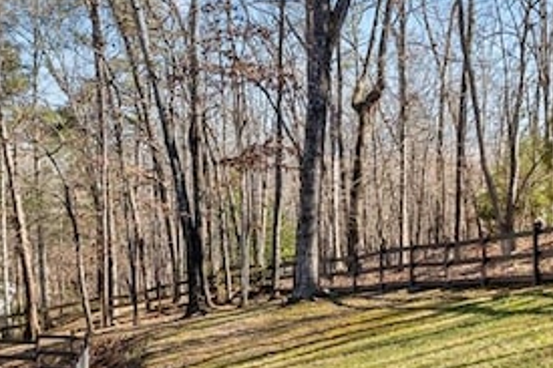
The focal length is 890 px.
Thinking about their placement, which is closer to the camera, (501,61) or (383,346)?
(383,346)

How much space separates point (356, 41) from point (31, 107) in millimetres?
12688

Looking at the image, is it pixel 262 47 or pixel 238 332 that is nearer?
pixel 238 332

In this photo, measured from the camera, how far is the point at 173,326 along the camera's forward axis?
75.2 feet

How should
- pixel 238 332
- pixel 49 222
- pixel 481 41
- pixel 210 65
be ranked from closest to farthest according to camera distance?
pixel 238 332
pixel 210 65
pixel 481 41
pixel 49 222

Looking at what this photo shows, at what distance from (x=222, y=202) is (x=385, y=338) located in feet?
73.6

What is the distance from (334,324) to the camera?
54.5 feet

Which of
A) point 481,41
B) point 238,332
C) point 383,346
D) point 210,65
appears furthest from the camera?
point 481,41

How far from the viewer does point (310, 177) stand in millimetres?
19451

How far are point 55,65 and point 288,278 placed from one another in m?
12.4

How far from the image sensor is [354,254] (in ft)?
80.4

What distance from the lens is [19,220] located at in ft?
90.0

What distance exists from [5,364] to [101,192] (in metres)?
6.39

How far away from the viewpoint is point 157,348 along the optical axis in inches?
762

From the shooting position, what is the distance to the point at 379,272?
22.9m

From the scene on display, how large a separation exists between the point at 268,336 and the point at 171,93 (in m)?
13.5

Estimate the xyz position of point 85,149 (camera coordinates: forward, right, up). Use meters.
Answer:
(32.16, -6.90, 1.22)

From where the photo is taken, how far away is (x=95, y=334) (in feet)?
88.5

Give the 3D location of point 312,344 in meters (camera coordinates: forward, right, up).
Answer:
(15.08, 0.62, -2.74)

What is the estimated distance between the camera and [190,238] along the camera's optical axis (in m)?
24.6

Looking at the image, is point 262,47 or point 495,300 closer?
point 495,300

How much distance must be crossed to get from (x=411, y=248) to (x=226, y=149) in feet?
75.0

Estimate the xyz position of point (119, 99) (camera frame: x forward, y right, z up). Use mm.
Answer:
(33494, -5866, 3125)
